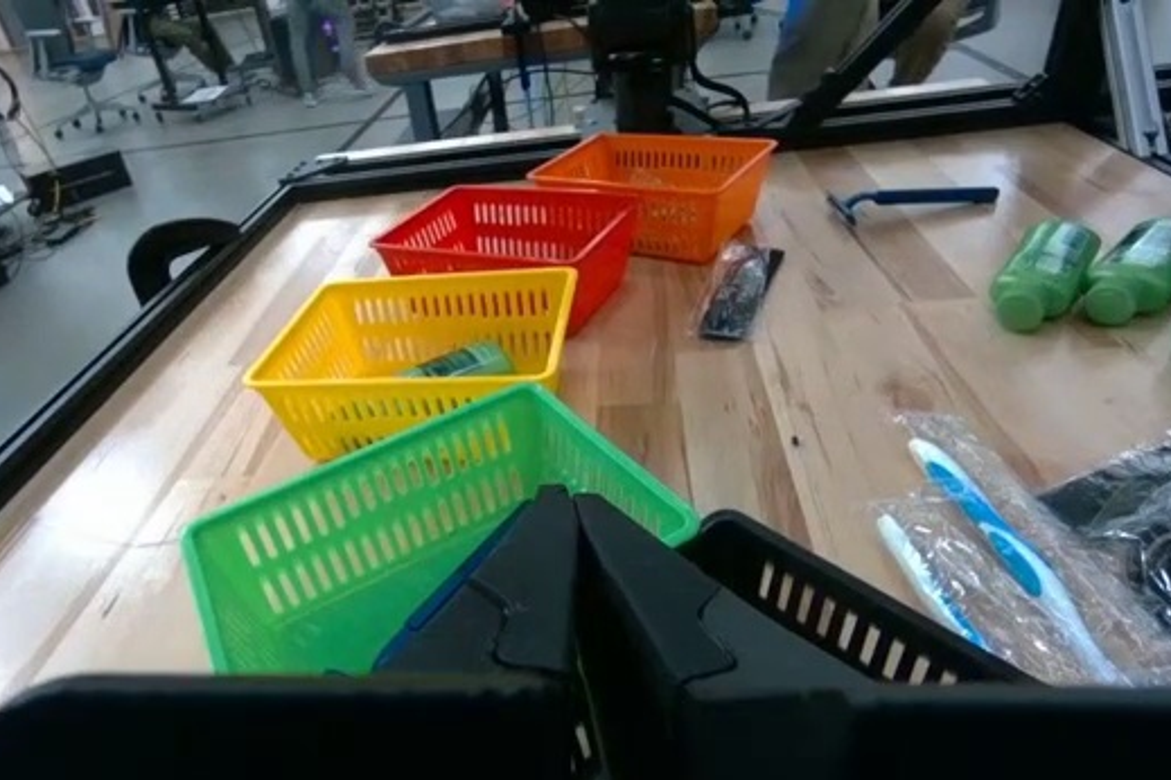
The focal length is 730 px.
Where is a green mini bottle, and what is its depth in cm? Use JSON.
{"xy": [1036, 282], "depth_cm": 41.3}
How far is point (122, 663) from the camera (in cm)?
31.5
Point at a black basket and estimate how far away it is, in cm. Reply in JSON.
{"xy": [892, 643], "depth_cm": 21.1}
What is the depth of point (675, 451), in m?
0.381
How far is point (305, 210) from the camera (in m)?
0.856
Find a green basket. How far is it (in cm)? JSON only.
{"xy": [321, 560], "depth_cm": 32.6}
